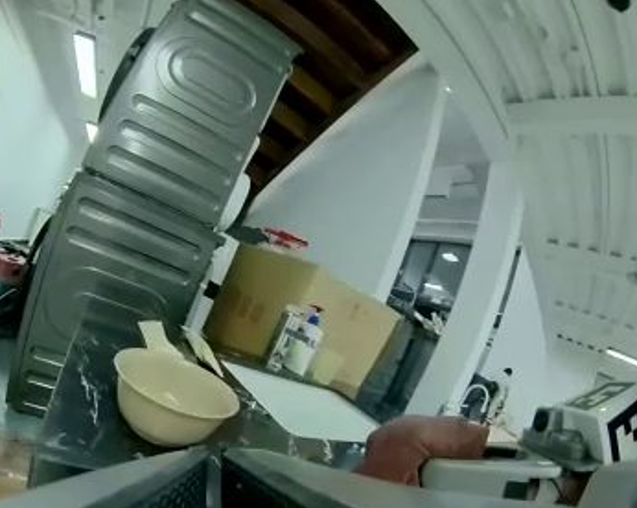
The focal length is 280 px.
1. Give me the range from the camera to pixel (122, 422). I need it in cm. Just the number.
16.0
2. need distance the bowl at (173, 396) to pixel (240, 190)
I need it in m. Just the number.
0.881
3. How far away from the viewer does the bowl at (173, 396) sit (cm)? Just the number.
22.0
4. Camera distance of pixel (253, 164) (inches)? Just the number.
96.4
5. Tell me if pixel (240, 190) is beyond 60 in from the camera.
no
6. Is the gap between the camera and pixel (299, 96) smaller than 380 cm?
yes
